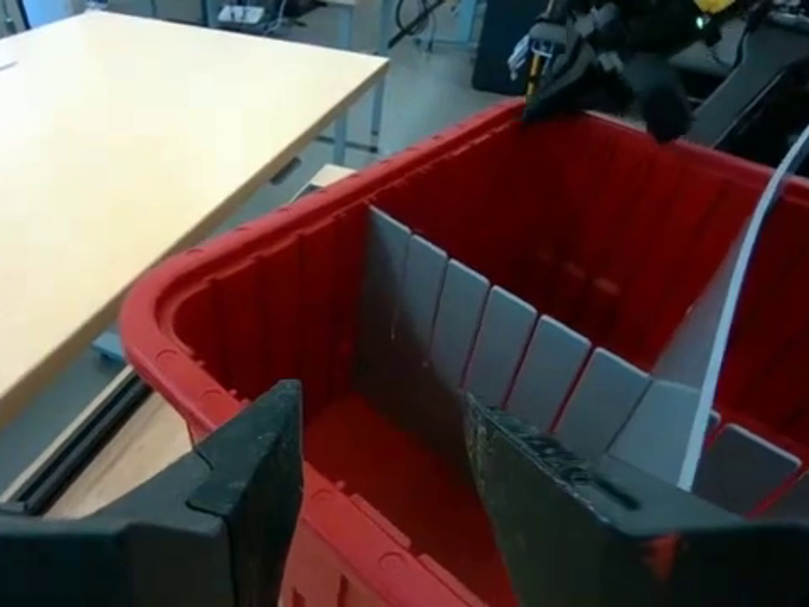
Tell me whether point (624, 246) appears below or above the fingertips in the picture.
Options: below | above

above

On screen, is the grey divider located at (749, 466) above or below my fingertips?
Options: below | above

below

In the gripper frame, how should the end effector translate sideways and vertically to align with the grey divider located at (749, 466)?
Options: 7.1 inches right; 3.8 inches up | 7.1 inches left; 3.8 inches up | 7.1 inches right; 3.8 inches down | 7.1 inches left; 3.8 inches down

7.1 inches right; 3.8 inches down

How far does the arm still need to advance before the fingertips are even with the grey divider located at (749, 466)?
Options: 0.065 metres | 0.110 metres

0.110 metres

